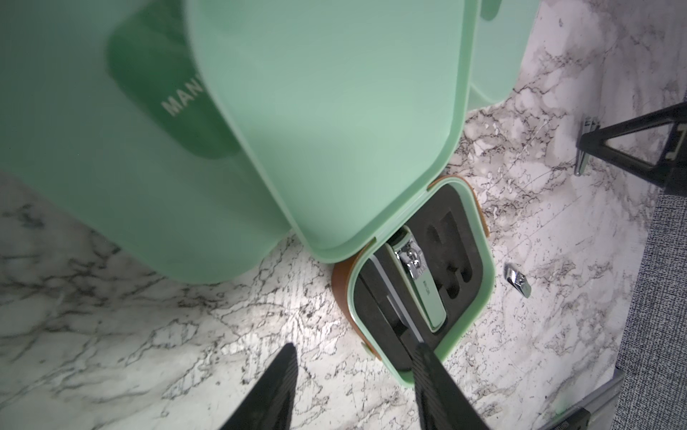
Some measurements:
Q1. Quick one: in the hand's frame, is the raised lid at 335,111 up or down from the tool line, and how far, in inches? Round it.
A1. Go 3 in up.

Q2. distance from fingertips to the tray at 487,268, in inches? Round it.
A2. The tray at 487,268 is 5 in away.

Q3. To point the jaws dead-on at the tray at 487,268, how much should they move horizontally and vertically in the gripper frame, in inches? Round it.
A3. You'd move 4 in right and 1 in down.

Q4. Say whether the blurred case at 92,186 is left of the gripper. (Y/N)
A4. Y.

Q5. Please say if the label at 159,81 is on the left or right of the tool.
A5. That's left.

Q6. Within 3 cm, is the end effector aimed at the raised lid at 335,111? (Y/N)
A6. N.

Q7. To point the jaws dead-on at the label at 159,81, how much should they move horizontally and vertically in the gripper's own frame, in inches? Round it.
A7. Go 2 in left and 4 in up.

